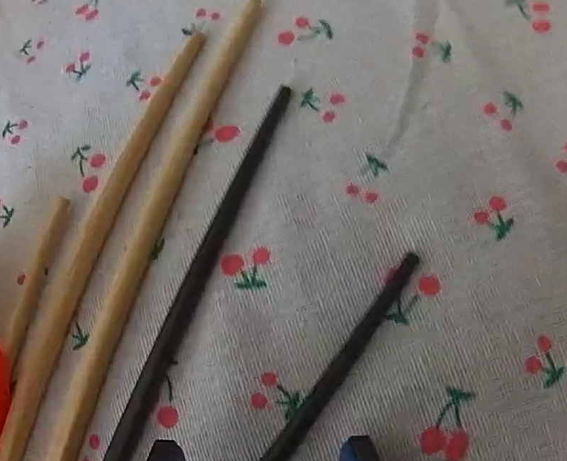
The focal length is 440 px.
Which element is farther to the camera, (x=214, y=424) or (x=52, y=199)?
(x=52, y=199)

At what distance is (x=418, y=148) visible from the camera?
0.470 feet

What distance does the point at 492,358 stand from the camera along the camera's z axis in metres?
0.119

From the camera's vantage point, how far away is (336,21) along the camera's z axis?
16.4 cm

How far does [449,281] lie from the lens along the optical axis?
0.129m

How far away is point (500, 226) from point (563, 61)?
6.1cm

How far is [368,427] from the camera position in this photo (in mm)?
121

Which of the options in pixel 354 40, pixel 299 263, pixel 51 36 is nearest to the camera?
pixel 299 263

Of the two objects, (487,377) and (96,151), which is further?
(96,151)

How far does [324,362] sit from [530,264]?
2.32 inches

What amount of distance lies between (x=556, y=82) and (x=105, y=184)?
5.62 inches

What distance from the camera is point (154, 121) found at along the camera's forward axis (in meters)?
0.163

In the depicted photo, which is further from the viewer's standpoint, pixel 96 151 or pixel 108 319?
pixel 96 151

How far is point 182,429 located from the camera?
0.130 metres

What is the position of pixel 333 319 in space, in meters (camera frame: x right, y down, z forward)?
(0.013, 0.022, 0.132)

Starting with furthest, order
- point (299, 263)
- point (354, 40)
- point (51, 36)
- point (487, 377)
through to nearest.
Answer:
1. point (51, 36)
2. point (354, 40)
3. point (299, 263)
4. point (487, 377)

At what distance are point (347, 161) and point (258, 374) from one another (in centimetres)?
6.3

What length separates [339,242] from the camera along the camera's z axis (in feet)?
0.455

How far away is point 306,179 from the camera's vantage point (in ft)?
0.482

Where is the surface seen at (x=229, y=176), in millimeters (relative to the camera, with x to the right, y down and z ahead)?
(-15, -16, 153)

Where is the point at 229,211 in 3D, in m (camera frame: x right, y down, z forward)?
(-0.015, -0.006, 0.148)

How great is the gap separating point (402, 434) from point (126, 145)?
11.7cm

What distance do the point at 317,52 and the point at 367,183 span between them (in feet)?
0.160
